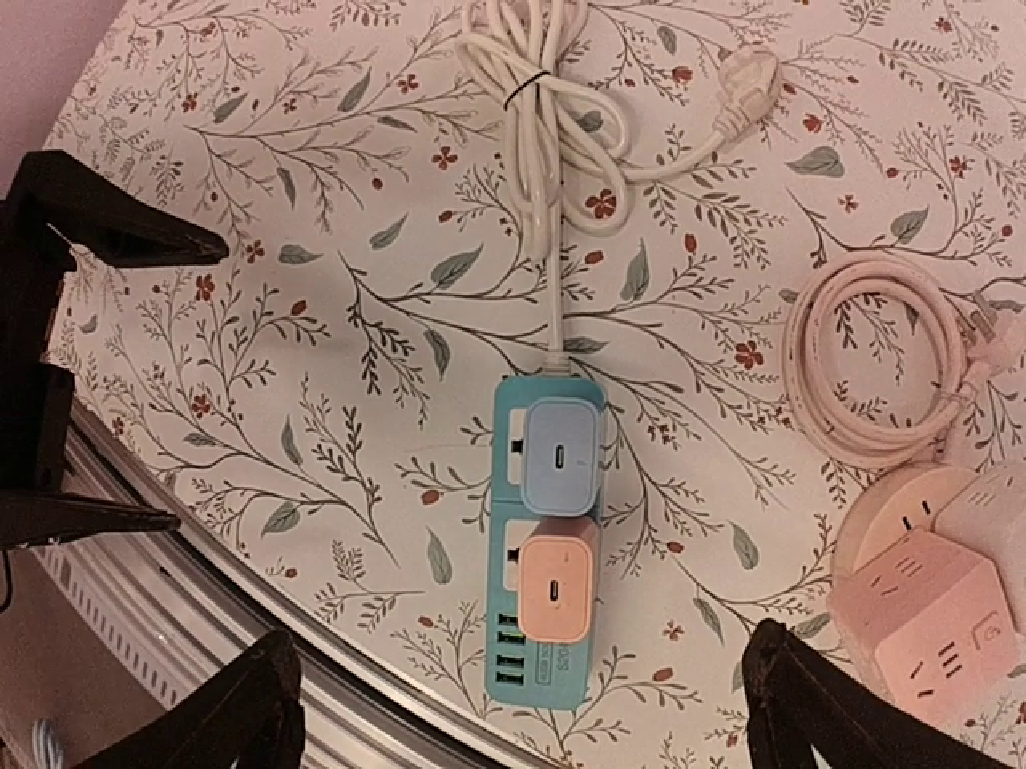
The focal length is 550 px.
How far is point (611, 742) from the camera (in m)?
0.250
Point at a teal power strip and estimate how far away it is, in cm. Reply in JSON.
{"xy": [529, 673], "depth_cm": 23.1}
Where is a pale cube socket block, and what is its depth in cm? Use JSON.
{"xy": [920, 617], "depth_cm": 14.7}
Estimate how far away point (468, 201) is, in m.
0.283
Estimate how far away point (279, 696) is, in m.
0.083
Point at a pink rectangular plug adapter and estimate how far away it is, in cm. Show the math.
Position in the image: (561, 551)
Edge pixels: (520, 578), (597, 581)
Apparent size = sqrt((597 - 520)^2 + (581 - 578)^2) = 77 px
Physical size ≈ 2.8 cm
Distance = focal length * physical size / apparent size = 550 * 2.8 / 77 = 20.0 cm
